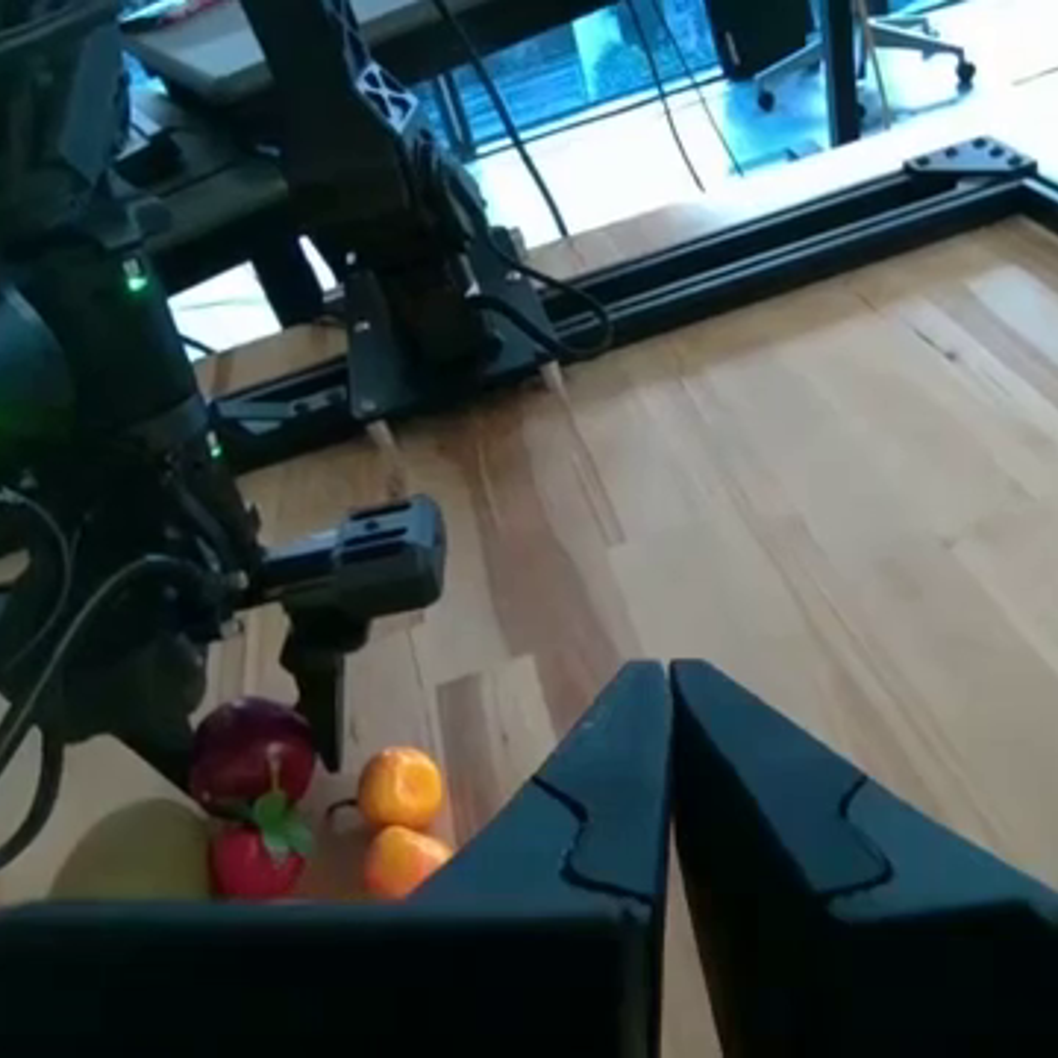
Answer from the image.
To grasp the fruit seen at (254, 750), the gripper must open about 4.4 cm.
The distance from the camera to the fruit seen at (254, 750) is 34.4 cm.
